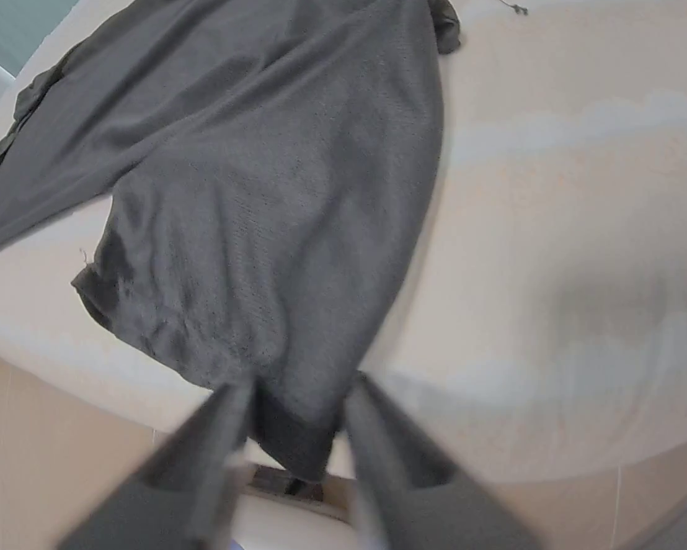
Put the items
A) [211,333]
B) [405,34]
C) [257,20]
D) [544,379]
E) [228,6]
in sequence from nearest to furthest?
[544,379] < [405,34] < [211,333] < [257,20] < [228,6]

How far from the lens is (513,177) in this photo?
3.86 inches

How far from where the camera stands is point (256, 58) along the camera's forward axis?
140 mm

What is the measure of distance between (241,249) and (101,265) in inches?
3.89

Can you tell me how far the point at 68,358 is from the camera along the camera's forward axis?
0.14m

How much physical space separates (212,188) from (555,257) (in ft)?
0.49

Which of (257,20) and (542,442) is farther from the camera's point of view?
(257,20)

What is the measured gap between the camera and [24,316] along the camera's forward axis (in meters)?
0.16

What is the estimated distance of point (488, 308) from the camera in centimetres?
9.2

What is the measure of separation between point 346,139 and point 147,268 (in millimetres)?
124

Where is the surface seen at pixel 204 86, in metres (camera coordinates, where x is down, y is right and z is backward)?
(-0.104, -0.076, -0.147)

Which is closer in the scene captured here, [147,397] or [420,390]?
[420,390]

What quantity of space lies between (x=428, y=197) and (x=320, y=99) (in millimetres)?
60

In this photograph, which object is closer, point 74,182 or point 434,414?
point 434,414

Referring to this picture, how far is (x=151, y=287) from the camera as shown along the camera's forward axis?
5.91 inches

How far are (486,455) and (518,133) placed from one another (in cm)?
10.3

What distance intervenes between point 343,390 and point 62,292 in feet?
0.55

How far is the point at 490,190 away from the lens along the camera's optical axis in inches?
3.92

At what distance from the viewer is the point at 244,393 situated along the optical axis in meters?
0.12

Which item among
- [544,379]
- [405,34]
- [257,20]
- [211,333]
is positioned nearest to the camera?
[544,379]

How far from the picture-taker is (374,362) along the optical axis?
11.3 centimetres

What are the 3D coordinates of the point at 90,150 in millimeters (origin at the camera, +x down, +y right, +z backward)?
(-86, -186, -179)

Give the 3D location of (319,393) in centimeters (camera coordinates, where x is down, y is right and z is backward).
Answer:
(4.6, -0.8, -12.3)
